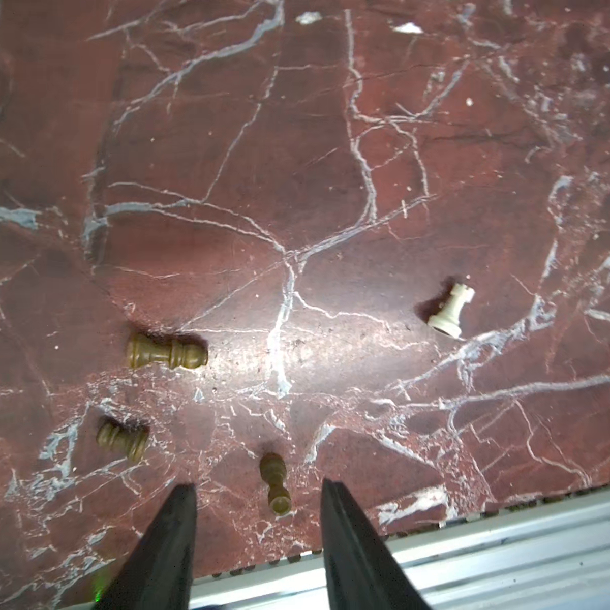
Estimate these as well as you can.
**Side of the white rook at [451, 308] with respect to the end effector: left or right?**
Right.

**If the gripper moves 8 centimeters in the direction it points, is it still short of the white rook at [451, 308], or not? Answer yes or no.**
Yes.

